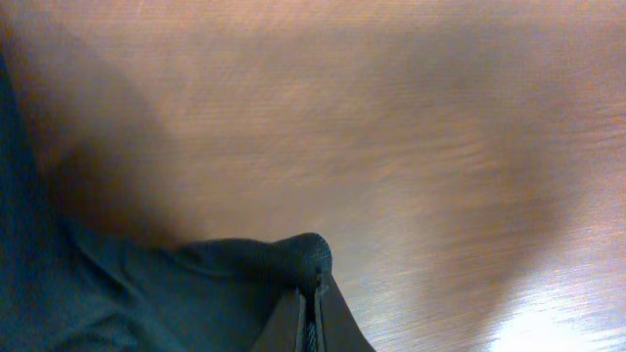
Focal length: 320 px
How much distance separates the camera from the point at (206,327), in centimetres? Approximately 17.4 centimetres
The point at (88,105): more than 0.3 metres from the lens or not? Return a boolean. False
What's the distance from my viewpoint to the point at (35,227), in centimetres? Approximately 16.0 centimetres
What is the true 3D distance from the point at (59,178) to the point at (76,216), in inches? Approximately 0.9 inches
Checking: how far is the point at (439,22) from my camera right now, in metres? Approximately 0.222 metres
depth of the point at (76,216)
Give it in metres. Approximately 0.165 metres
